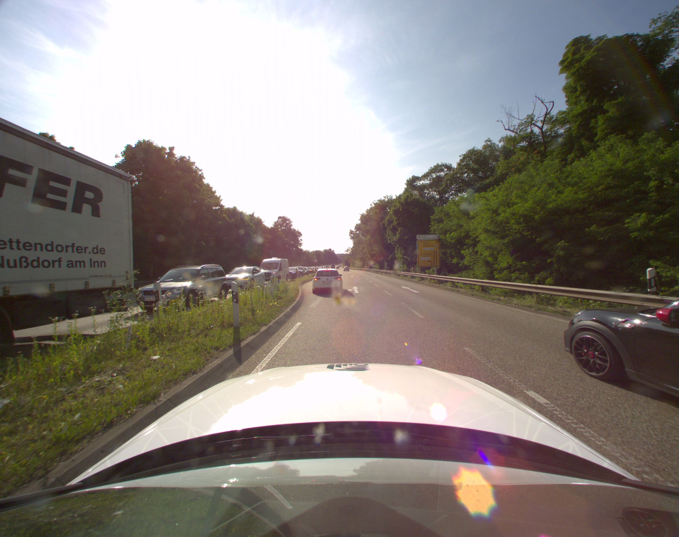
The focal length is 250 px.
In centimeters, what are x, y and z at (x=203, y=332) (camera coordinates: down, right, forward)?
(133, -289, 523)

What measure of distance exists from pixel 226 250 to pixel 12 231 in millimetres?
47705

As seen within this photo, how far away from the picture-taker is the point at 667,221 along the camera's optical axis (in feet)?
32.7

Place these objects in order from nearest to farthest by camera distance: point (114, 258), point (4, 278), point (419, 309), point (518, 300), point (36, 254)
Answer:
point (4, 278) → point (36, 254) → point (114, 258) → point (419, 309) → point (518, 300)

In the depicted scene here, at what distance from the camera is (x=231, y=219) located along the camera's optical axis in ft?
153

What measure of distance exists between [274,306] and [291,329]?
2.65 metres

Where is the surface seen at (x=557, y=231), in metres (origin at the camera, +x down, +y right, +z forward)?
(-1.88, 11.52, 13.73)

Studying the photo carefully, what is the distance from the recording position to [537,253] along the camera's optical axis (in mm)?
15212

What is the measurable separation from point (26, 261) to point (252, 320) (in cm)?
400

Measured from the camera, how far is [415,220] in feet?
127

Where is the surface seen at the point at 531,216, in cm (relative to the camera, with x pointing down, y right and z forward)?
(-265, 1005, 1362)

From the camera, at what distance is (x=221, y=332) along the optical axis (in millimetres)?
5194

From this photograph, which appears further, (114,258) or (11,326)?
(114,258)

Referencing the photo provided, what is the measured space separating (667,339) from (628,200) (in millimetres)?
14928

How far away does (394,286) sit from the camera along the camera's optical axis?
18.7 meters

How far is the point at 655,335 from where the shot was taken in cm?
275

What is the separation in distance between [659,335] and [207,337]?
6.43 m

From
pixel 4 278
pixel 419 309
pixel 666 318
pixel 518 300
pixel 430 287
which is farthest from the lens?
pixel 430 287

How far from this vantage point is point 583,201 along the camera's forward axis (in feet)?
41.5

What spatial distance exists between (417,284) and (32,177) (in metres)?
20.2

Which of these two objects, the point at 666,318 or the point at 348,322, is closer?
the point at 666,318

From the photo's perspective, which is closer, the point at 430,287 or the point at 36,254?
the point at 36,254

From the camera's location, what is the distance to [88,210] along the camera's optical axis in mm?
5602
